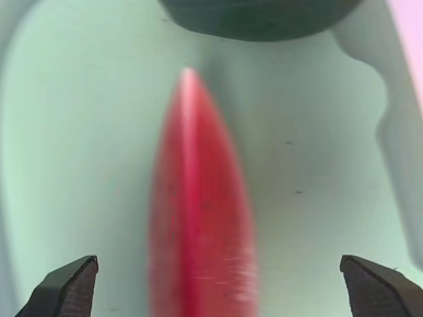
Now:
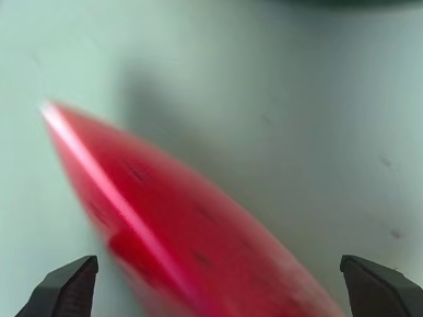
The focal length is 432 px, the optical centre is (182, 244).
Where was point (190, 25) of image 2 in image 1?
[156, 50]
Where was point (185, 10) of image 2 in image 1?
[152, 39]
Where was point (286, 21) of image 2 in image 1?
[223, 47]
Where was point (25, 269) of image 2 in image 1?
[38, 229]
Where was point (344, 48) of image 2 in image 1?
[263, 66]
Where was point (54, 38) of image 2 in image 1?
[57, 60]
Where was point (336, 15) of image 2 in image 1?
[257, 43]
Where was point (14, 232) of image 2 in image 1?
[30, 202]
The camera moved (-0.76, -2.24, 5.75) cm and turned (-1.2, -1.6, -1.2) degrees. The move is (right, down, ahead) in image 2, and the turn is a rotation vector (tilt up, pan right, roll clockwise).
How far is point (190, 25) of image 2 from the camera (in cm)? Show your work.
In image 1: (156, 50)
Lens distortion: small
Corrected for the turn = (156, 50) rotated by (1.2, 1.6, 1.2) degrees = (172, 39)
Parallax in x = 172 - 190 = -18 px
Pixels from centre = 172 - 182 = -10 px
Depth = (focal length * move right - pixels from centre * move ahead) / parallax = (432 * (-0.76) - (-10) * 5.75) / (-18) = (-328.32 - (-57.5)) / (-18) = -270.82 / (-18) = 15.0 cm
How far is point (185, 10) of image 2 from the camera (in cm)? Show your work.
In image 1: (152, 39)
Lens distortion: small
Corrected for the turn = (152, 39) rotated by (1.2, 1.6, 1.2) degrees = (168, 28)
Parallax in y = 28 - 10 = 18 px
Pixels from centre = 28 - 244 = -216 px
Depth = (focal length * move down - pixels from centre * move ahead) / parallax = (432 * (-2.24) - (-216) * 5.75) / 18 = (-967.68 - (-1242)) / 18 = 274.32 / 18 = 15.2 cm
